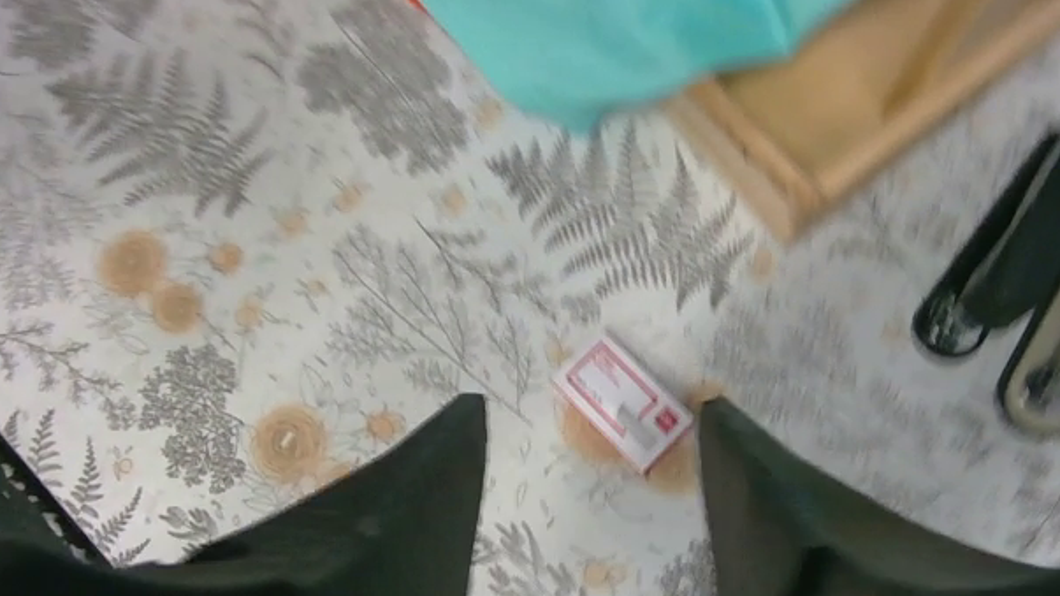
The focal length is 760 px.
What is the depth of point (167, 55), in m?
0.470
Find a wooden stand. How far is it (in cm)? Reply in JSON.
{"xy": [899, 83], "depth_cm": 40.4}
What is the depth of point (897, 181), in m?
0.427
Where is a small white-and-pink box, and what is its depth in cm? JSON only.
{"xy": [628, 401], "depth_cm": 39.5}
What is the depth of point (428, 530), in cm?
9.7
